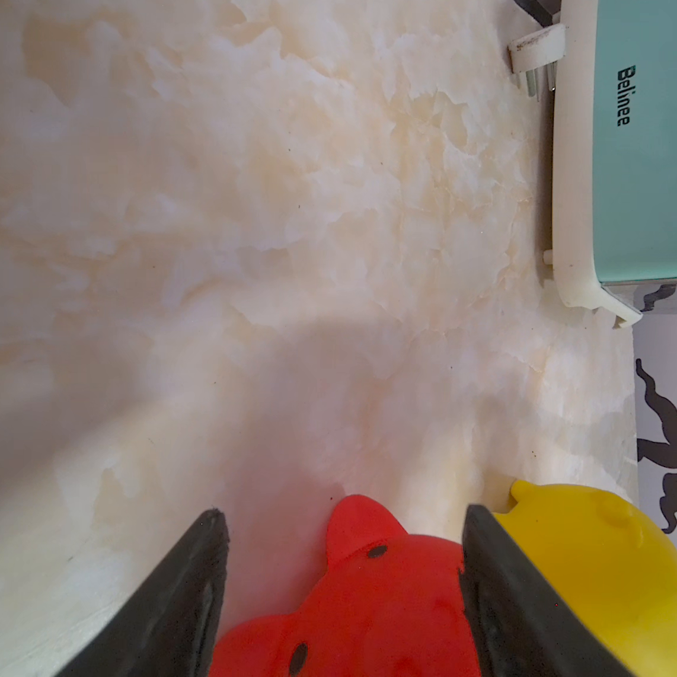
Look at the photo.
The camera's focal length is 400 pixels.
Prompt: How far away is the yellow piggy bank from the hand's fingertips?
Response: 198 millimeters

